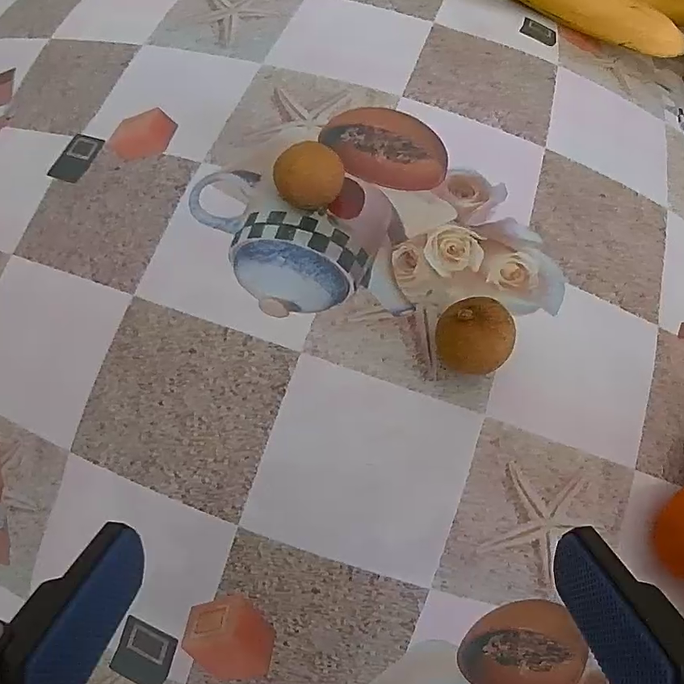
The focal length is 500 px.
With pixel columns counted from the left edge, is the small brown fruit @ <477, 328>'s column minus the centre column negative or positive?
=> Positive.
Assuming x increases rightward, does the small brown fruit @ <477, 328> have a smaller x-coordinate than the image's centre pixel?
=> No.
